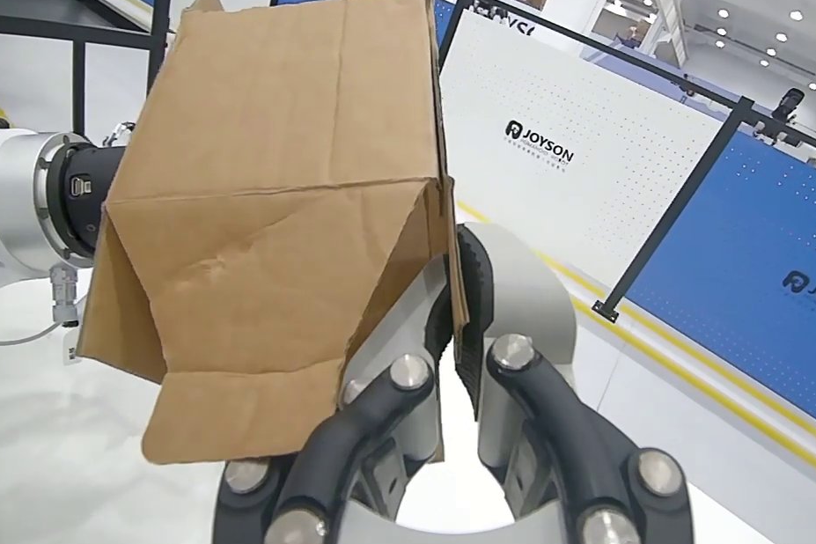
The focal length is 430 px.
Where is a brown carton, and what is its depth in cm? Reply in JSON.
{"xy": [283, 193], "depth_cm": 10.6}
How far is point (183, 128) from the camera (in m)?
0.119
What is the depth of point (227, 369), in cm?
10.0
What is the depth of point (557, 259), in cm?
230.5
